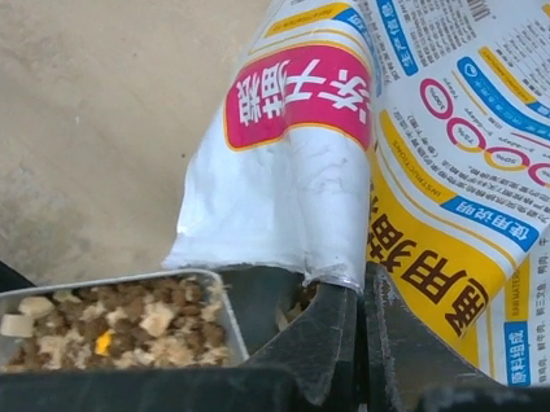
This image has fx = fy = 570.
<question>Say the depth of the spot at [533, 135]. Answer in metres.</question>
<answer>0.209 m</answer>
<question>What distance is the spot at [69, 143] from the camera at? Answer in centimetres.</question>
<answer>51.1 cm</answer>
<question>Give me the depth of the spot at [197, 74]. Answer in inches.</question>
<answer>18.6 in</answer>
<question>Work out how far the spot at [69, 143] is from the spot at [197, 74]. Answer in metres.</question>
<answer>0.129 m</answer>
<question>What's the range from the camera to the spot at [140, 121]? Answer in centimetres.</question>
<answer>48.9 cm</answer>
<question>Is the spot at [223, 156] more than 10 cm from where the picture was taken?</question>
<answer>yes</answer>
